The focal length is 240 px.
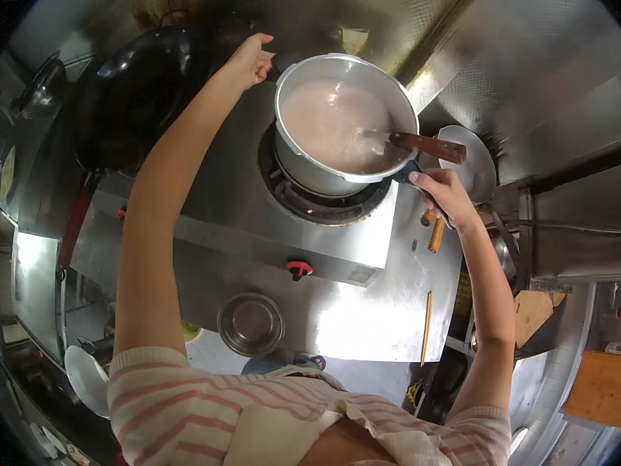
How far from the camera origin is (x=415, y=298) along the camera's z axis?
24.95 inches

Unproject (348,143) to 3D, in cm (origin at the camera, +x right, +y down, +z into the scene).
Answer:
(6.4, -15.3, 38.3)

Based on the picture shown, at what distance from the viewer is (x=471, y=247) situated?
0.993 ft

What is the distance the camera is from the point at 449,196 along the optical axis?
297 millimetres

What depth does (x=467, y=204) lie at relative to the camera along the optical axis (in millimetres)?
291

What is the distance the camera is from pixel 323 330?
2.019 ft

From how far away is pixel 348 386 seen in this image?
4.070 ft

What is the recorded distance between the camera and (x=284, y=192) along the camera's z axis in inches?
17.83

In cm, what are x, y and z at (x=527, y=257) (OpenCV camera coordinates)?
(60.7, 6.8, 45.7)

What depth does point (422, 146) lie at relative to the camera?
0.301m

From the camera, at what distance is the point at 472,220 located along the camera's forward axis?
29.3cm

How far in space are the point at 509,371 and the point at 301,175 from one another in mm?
475

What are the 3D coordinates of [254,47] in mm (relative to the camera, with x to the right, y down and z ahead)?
(-81, -259, 253)
